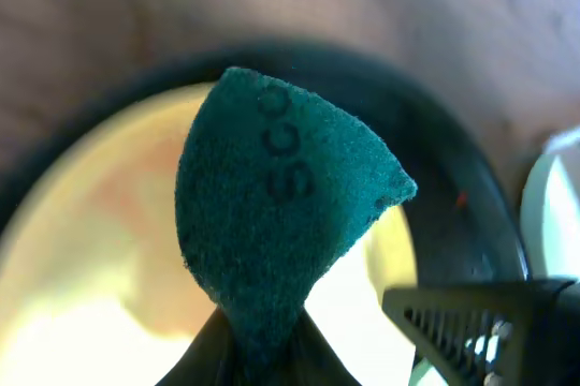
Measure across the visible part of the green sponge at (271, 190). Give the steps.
Physical span ≈ 5.0 cm
Endpoints: (196, 281), (339, 109)
Apparent span = √((339 - 196)² + (281 - 109)²) = 224 px
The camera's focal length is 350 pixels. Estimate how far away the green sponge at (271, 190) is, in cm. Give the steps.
Depth = focal length · physical span / apparent span = 350 · 5.0 / 224 = 7.8 cm
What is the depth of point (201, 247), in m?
0.076
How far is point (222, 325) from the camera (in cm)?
7.5
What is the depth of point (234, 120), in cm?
7.7
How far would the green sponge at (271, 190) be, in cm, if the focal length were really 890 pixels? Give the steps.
Depth = focal length · physical span / apparent span = 890 · 5.0 / 224 = 19.9 cm
